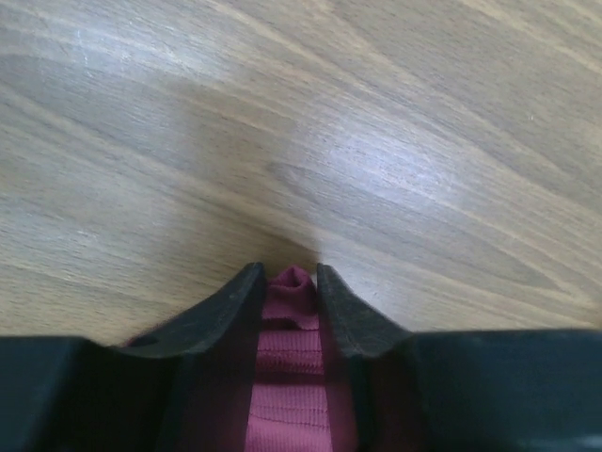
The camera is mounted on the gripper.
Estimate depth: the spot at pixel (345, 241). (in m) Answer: About 0.156 metres.
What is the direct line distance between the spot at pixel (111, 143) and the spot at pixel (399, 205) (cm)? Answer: Estimated: 11.3 centimetres.
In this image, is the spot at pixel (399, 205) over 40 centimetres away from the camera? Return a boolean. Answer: False
